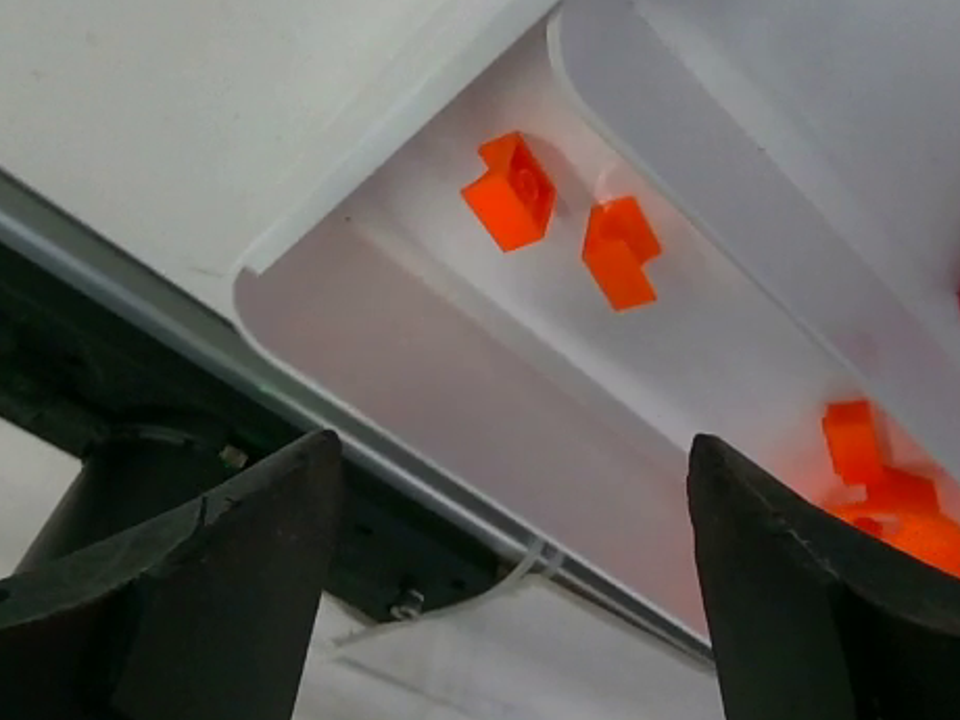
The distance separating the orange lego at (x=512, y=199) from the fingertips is 0.05m.
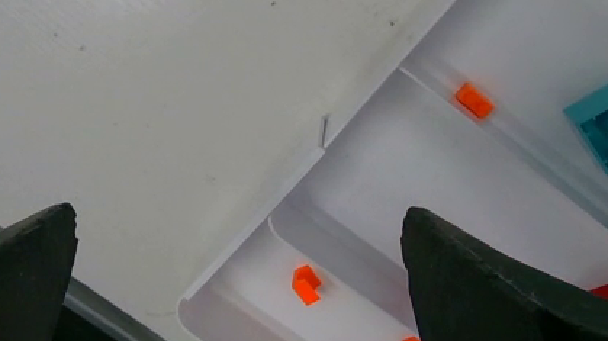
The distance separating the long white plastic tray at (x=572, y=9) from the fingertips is 0.20m.
